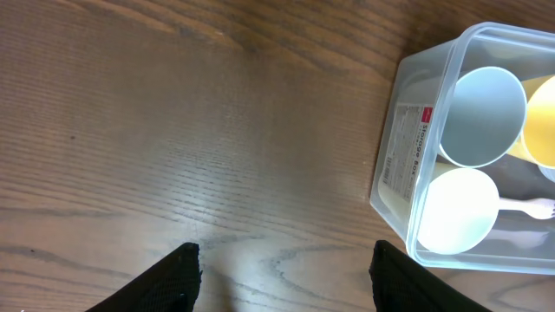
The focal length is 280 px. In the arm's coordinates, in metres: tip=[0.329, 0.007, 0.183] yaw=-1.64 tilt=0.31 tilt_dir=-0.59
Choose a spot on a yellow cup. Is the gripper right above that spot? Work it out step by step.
Yellow cup: pixel (532, 148)
Spot straight below the gripper: (249, 153)
Offset right in the image ≈ 0.225 m
Offset up in the image ≈ 0.016 m
Image right, in the arm's axes = (cos(yaw), sin(yaw)) = (cos(-1.64), sin(-1.64)) = (-0.069, -0.998)
Image up, in the arm's axes = (-sin(yaw), cos(yaw)) = (0.998, -0.069)
Move = offset right × image right + offset up × image up = 0.225 × (-0.069, -0.998) + 0.016 × (0.998, -0.069) = (0.000, -0.226) m
Goal = tip + move = (0.329, 0.007) + (0.000, -0.226) = (0.329, -0.219) m
Length of the move = √(0.000² + (-0.226)²) = 0.226 m
Lined up (within 0.02 m)? 0.226 ≥ 0.02, so no
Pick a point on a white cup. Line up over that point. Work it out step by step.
White cup: pixel (461, 207)
Spot straight below the gripper: (249, 153)
Offset right in the image ≈ 0.168 m
Offset up in the image ≈ -0.031 m
Image right, in the arm's axes = (cos(yaw), sin(yaw)) = (cos(-1.64), sin(-1.64)) = (-0.069, -0.998)
Image up, in the arm's axes = (-sin(yaw), cos(yaw)) = (0.998, -0.069)
Move = offset right × image right + offset up × image up = 0.168 × (-0.069, -0.998) + (-0.031) × (0.998, -0.069) = (-0.043, -0.166) m
Goal = tip + move = (0.329, 0.007) + (-0.043, -0.166) = (0.286, -0.159) m
Length of the move = √((-0.043)² + (-0.166)²) = 0.171 m
Lined up before the move (within 0.02 m)? 0.171 ≥ 0.02, so no
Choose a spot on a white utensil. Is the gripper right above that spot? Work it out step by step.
White utensil: pixel (538, 207)
Spot straight below the gripper: (249, 153)
Offset right in the image ≈ 0.343 m
Offset up in the image ≈ -0.069 m
Image right, in the arm's axes = (cos(yaw), sin(yaw)) = (cos(-1.64), sin(-1.64)) = (-0.069, -0.998)
Image up, in the arm's axes = (-sin(yaw), cos(yaw)) = (0.998, -0.069)
Move = offset right × image right + offset up × image up = 0.343 × (-0.069, -0.998) + (-0.069) × (0.998, -0.069) = (-0.093, -0.338) m
Goal = tip + move = (0.329, 0.007) + (-0.093, -0.338) = (0.236, -0.331) m
Length of the move = √((-0.093)² + (-0.338)²) = 0.351 m
Lined up (within 0.02 m)? 0.351 ≥ 0.02, so no
